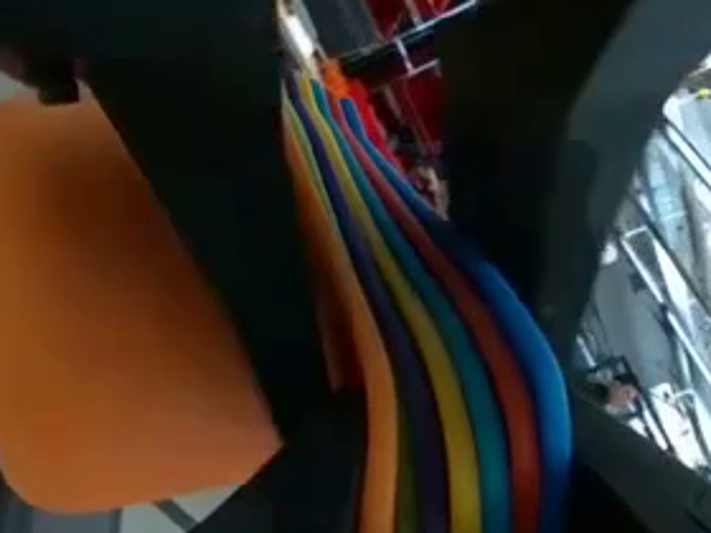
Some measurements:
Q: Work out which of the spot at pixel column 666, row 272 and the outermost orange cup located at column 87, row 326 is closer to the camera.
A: The outermost orange cup located at column 87, row 326.
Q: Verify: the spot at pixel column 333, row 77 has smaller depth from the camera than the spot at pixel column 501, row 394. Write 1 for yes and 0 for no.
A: 0
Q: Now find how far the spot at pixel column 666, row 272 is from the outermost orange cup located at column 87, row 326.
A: 5408 mm.
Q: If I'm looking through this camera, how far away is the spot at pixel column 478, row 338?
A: 93 mm.
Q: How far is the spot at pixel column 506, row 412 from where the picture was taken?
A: 87 mm.
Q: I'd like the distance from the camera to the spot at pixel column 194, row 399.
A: 127 mm.
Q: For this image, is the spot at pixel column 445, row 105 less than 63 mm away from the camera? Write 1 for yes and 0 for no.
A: 0
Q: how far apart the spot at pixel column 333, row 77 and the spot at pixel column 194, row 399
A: 3353 mm.
